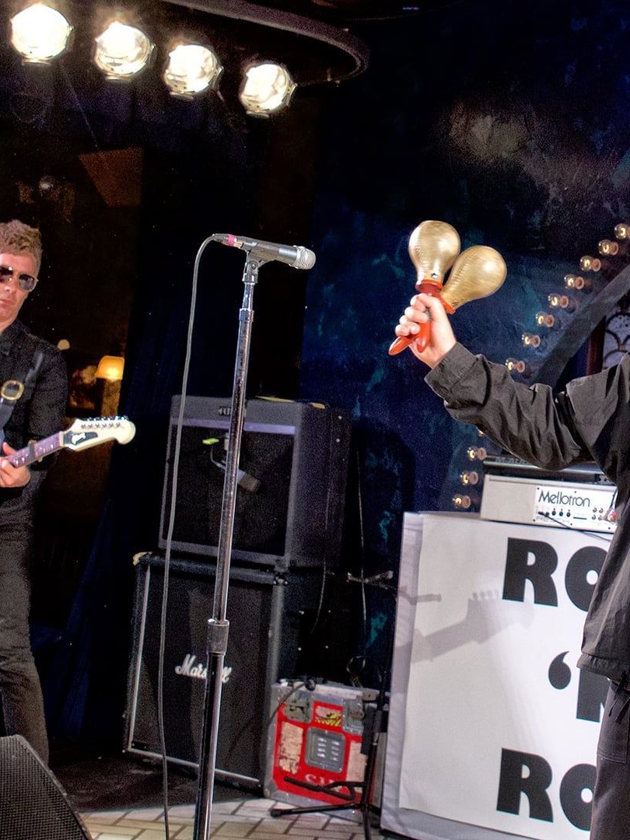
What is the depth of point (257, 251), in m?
2.69
